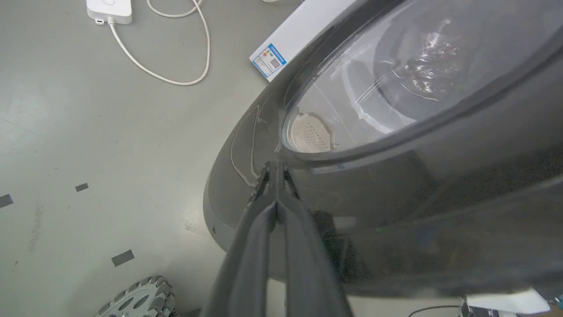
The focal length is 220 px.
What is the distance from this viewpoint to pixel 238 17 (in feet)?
2.28

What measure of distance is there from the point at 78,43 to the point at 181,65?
0.22 metres

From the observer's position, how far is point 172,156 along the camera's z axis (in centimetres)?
53.5

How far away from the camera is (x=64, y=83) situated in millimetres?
428

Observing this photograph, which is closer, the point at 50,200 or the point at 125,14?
the point at 50,200

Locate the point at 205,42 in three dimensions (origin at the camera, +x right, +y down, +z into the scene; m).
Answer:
(-0.216, -0.321, 0.618)

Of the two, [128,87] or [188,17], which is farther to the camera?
[188,17]

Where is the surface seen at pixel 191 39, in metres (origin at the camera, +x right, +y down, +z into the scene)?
(-0.246, -0.321, 0.598)

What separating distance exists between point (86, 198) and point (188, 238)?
231 mm

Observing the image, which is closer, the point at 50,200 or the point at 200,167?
the point at 50,200

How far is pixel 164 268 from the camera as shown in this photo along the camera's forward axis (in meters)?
0.49

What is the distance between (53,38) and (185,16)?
0.31 m

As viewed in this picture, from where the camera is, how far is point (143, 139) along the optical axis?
0.50 metres

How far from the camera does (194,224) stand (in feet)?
1.76

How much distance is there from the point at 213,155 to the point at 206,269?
0.29m

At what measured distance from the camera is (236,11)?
693mm

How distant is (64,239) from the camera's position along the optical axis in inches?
15.68

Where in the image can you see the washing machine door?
(396,211)
